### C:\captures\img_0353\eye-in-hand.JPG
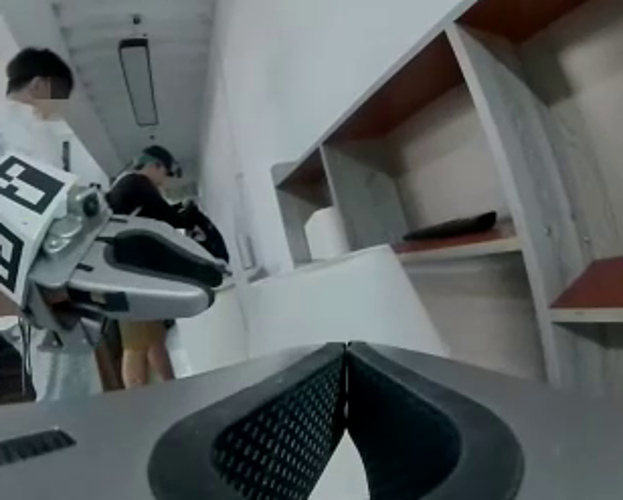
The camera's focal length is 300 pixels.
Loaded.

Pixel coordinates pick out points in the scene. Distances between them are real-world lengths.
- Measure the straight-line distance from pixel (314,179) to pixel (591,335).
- Somewhere around 66.5 centimetres.
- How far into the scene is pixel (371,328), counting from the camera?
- About 22.9 centimetres from the camera.
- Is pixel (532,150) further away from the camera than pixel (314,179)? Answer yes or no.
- no
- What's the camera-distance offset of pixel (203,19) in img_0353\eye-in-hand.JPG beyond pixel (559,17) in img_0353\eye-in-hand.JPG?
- 173.9 centimetres behind.
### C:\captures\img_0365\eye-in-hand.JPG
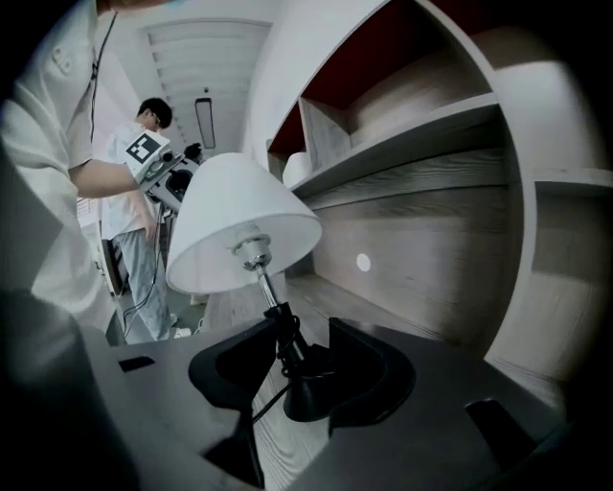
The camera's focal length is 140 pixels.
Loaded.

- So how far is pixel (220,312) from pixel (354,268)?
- Straight line: 43.8 centimetres.
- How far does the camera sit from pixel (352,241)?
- Close to 40.2 centimetres.
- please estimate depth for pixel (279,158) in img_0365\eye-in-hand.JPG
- Around 54.7 centimetres.
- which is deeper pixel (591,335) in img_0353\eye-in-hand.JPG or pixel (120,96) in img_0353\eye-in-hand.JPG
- My answer is pixel (120,96) in img_0353\eye-in-hand.JPG.
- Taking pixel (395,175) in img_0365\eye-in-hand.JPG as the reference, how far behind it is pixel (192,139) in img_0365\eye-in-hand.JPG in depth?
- Around 178.0 centimetres deeper.
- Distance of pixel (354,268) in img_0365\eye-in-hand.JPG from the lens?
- Depth: 41.4 centimetres.
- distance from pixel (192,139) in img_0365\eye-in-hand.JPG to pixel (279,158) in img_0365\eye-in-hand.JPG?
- About 309.0 centimetres, straight-line.
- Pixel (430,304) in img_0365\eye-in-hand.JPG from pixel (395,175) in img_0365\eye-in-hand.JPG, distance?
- The distance is about 26.3 centimetres.
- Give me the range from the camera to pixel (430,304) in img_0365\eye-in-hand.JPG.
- I'd say 22.1 centimetres.
